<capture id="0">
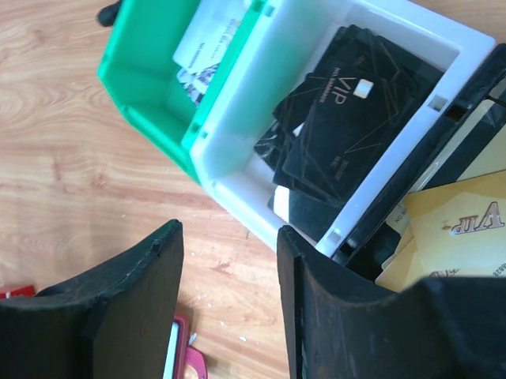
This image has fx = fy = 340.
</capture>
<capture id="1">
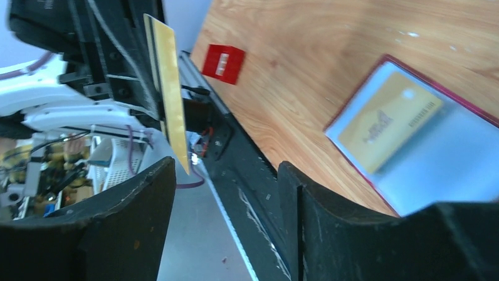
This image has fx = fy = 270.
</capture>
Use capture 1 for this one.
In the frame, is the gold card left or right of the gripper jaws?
left

